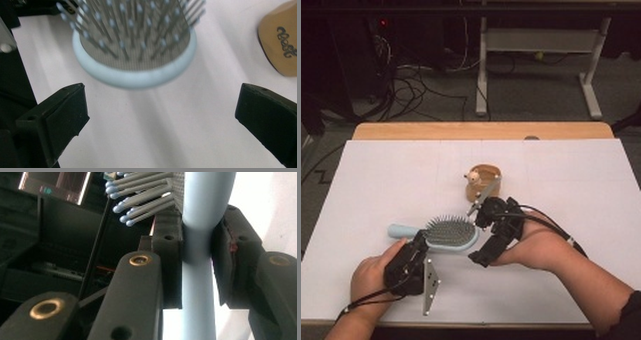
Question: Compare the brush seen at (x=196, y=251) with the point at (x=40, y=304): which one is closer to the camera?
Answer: The point at (x=40, y=304).

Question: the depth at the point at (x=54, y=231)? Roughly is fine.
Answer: 74 inches.

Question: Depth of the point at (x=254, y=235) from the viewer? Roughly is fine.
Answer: 3 inches.

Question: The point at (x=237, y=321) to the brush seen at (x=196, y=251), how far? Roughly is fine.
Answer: 3 inches.

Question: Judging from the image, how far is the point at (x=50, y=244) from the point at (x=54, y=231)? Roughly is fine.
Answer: 5 inches.

